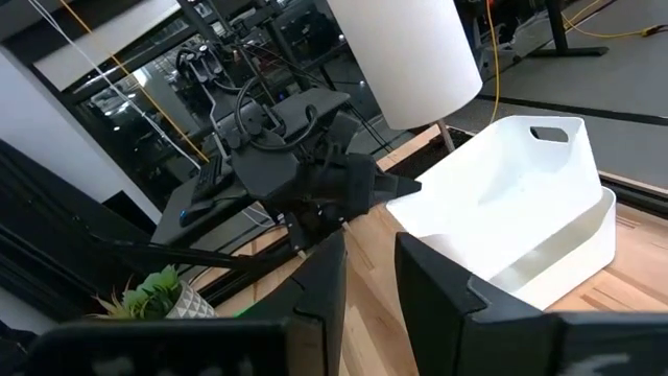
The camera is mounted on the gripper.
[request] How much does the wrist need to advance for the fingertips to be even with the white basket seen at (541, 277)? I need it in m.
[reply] 0.193 metres
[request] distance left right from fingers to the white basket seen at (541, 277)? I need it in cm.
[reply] right by 19.2 centimetres
